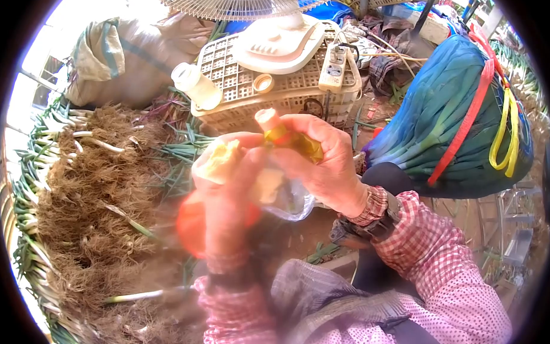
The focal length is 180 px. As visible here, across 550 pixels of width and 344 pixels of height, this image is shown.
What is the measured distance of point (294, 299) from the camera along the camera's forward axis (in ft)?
0.99

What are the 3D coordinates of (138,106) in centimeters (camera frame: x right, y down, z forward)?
(-78.1, -38.9, 78.7)

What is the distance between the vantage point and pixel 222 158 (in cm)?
16.1

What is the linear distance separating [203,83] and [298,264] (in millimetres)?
569

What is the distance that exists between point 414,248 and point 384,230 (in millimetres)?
64

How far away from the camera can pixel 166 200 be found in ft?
2.57

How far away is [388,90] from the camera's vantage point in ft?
2.21

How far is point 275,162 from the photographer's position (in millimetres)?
172

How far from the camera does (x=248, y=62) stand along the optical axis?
46.7 cm

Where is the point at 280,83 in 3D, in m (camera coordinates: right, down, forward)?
(0.015, -0.251, 0.477)

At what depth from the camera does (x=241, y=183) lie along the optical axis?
0.564ft

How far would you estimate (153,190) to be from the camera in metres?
0.74

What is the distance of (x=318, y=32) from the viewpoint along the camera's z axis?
434 mm

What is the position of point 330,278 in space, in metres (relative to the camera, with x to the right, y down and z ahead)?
(0.145, 0.278, 0.404)
